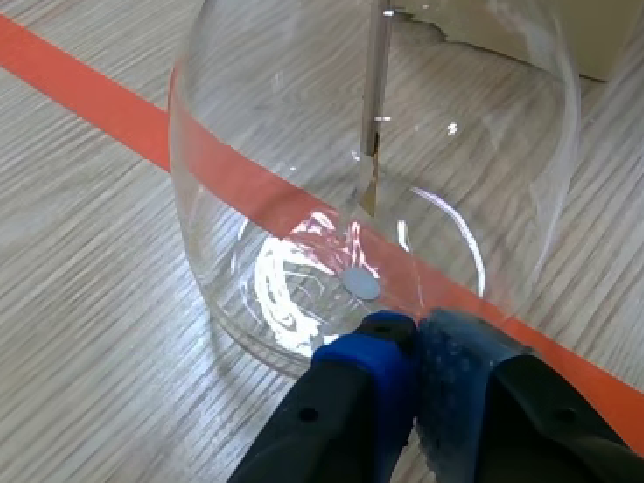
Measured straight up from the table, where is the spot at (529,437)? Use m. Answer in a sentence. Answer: It's 0.083 m up.
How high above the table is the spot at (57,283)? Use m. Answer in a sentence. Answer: Its height is 0.000 m.
